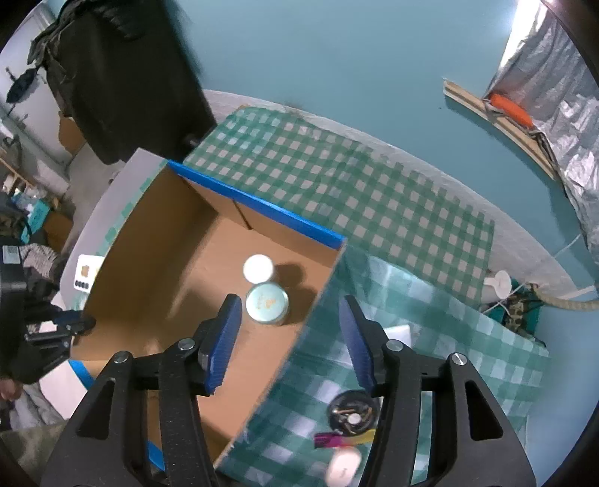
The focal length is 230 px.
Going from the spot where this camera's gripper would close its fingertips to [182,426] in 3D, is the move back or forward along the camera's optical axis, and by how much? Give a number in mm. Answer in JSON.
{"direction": "back", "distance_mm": 89}

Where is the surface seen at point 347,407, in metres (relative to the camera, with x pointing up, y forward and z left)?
(-0.186, 0.206, -0.065)

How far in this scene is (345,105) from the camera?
64.4 centimetres

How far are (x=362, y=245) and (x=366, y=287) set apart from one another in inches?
15.00

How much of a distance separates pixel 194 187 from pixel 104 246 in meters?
0.25

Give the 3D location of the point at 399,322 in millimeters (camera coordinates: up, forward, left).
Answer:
(-101, 256, -137)

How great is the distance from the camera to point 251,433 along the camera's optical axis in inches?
8.72

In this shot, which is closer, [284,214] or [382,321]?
[284,214]

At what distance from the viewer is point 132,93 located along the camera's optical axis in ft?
1.99

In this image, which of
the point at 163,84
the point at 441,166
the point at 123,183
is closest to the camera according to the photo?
the point at 123,183

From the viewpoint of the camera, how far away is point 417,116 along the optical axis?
1.696 ft

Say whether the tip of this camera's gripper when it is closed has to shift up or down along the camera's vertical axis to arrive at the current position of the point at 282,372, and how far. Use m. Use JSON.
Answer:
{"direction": "down", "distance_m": 0.122}

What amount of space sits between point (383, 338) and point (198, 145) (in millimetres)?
935

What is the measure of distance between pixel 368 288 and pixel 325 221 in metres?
0.39

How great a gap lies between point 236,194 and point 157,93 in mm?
923

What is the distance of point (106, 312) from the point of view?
22.1 cm

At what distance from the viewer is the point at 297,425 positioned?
8.80 inches

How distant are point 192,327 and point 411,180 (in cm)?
74.1

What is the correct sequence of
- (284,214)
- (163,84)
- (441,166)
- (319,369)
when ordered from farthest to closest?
(163,84)
(441,166)
(319,369)
(284,214)

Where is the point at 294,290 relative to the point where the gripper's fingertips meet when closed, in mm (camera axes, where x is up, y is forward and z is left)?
(-24, 153, -4)

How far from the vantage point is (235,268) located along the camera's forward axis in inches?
11.76

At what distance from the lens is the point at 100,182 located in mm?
1319

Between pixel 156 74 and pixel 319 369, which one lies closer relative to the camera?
pixel 319 369

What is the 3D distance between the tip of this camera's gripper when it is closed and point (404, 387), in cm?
8.3

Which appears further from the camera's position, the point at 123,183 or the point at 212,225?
the point at 123,183

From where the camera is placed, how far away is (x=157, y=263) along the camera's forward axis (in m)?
0.29

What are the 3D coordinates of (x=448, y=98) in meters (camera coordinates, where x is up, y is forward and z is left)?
(0.368, 0.400, -0.404)
